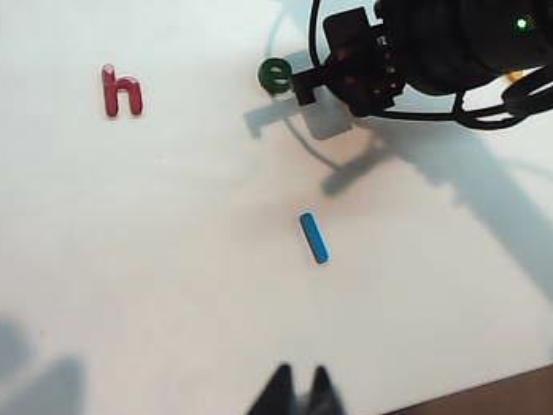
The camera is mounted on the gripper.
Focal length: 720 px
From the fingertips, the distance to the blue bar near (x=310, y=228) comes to 14 in.
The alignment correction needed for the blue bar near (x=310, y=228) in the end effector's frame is 1 in left and 8 in down.
